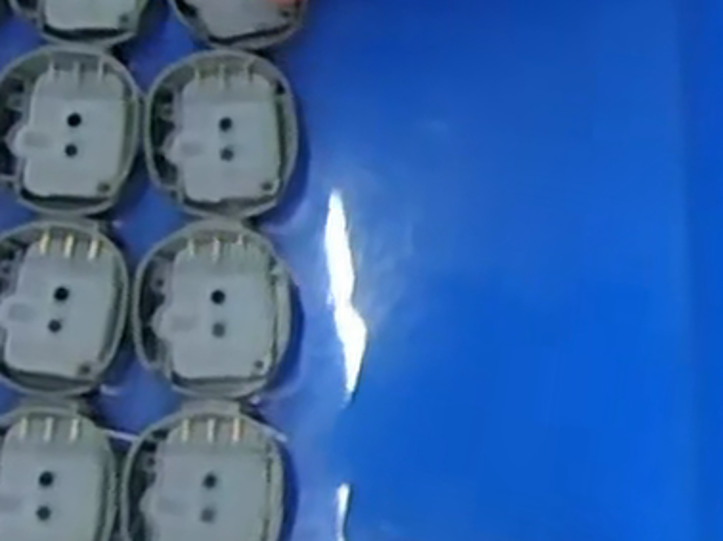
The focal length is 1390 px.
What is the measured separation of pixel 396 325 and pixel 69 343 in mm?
55

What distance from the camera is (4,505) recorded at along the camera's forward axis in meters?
0.233

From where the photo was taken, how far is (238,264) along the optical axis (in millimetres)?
238

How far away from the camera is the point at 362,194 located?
25.1 cm

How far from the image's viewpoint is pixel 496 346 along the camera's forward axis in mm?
247

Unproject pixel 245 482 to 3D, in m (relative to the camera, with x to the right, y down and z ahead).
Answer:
(-0.018, 0.034, 0.233)

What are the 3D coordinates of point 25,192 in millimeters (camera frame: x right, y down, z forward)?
(-56, -13, 242)

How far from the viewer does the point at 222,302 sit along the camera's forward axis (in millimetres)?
237

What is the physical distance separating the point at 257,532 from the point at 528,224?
0.071 metres

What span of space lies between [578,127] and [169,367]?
8.3 centimetres

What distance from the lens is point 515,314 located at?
0.815 feet

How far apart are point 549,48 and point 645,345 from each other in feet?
0.184

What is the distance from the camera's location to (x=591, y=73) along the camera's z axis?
0.812 feet

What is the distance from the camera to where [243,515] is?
23.2 cm

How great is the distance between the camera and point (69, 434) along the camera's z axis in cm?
23.5

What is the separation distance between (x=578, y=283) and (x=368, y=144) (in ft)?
0.150

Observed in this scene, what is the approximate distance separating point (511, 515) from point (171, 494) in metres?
0.056

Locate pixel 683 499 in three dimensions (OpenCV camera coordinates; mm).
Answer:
(55, 39, 237)
